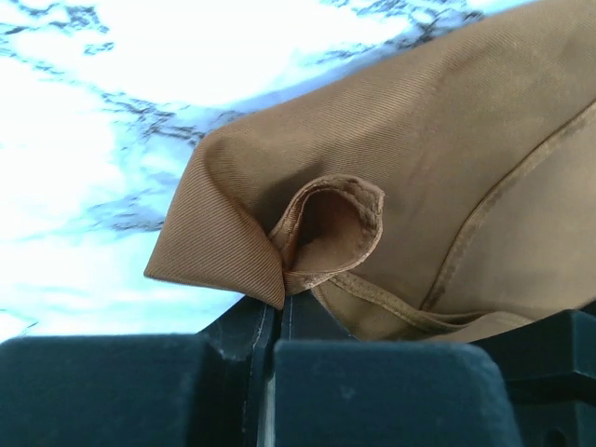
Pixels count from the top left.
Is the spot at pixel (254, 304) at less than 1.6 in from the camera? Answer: Nope
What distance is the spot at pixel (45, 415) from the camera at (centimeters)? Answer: ~2.9 cm
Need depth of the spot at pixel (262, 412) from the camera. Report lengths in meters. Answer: ~0.062 m
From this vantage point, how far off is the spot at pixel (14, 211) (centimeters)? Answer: ~11.2 cm
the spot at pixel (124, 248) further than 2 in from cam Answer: Yep
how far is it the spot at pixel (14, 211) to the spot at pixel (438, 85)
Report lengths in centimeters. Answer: ~14.3 cm
